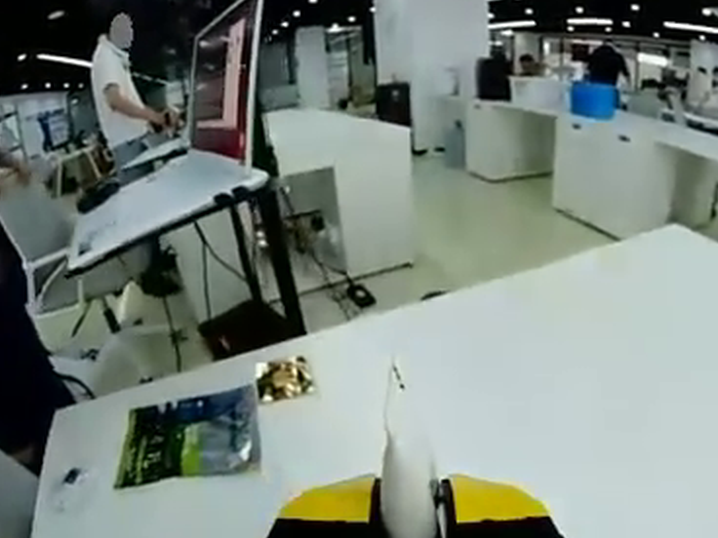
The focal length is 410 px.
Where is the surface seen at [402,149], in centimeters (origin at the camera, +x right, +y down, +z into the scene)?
(20.3, -58.6, 194.2)

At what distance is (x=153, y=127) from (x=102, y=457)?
2117mm

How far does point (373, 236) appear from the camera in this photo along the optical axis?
82.06 inches

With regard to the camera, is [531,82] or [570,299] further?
[531,82]

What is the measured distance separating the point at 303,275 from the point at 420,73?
2988mm

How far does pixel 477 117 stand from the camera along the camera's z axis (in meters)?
3.355

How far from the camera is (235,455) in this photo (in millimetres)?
342

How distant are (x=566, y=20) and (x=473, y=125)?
10.164 ft

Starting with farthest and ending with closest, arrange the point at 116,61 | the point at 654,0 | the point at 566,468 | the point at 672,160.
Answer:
the point at 654,0, the point at 672,160, the point at 116,61, the point at 566,468

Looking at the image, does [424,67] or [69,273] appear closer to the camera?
[69,273]

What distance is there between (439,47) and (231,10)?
13.625 ft

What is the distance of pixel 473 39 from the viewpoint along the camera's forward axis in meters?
3.980

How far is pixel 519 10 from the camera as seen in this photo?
4648 millimetres

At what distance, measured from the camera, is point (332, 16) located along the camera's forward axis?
4.864m

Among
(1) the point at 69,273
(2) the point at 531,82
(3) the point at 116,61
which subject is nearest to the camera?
(1) the point at 69,273

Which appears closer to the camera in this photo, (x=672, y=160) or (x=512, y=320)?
(x=512, y=320)

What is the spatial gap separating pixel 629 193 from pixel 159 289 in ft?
9.553

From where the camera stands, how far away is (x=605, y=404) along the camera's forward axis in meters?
0.333

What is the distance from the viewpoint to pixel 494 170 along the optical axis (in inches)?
135.60

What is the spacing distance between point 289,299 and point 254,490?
1.655 feet

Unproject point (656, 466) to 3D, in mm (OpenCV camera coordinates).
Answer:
(251, 169, 255)

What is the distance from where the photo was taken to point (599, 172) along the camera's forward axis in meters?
2.270

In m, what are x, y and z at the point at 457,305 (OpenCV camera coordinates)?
(0.129, 0.047, 0.529)
